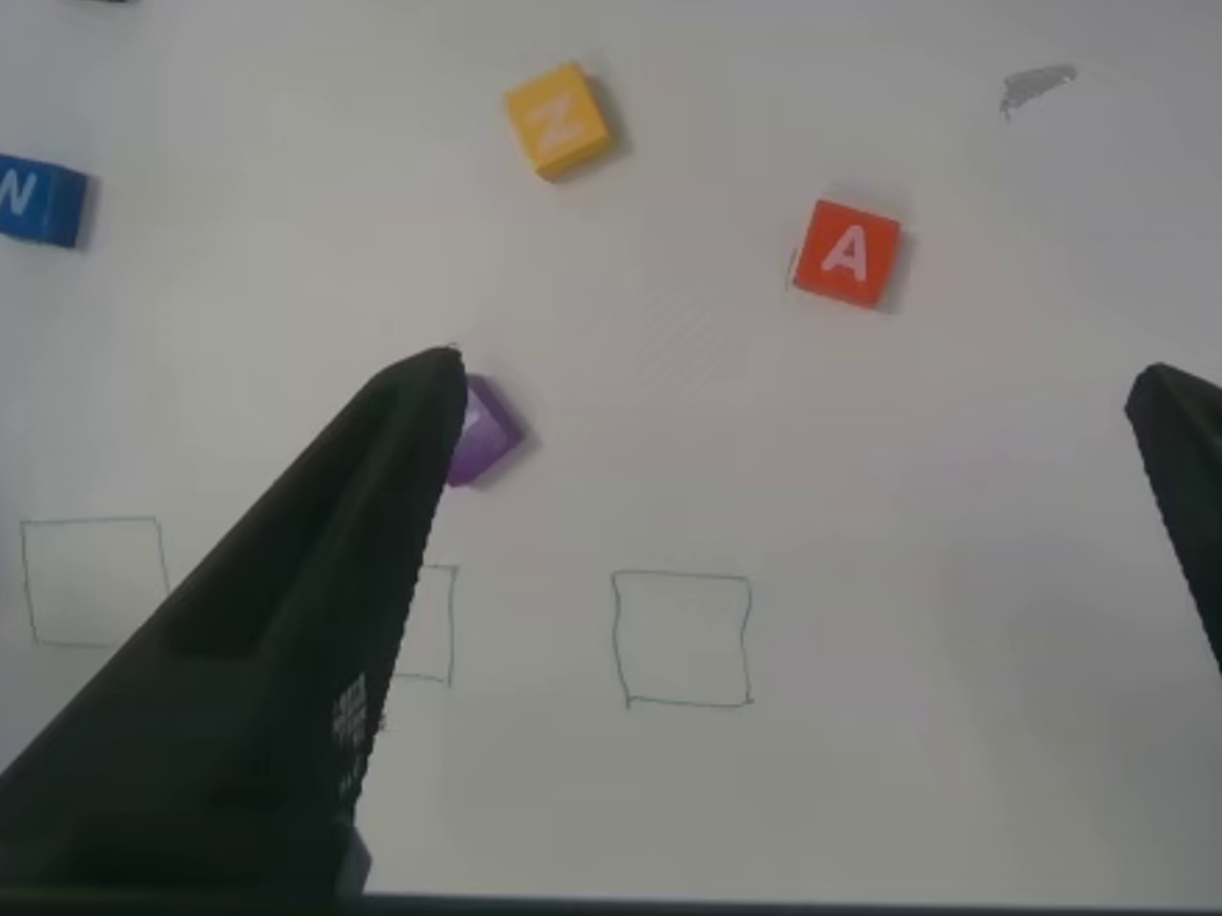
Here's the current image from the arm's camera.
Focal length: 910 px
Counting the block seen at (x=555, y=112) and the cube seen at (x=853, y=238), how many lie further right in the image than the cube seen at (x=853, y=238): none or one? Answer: none
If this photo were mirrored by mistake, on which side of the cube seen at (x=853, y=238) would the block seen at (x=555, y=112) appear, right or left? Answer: right
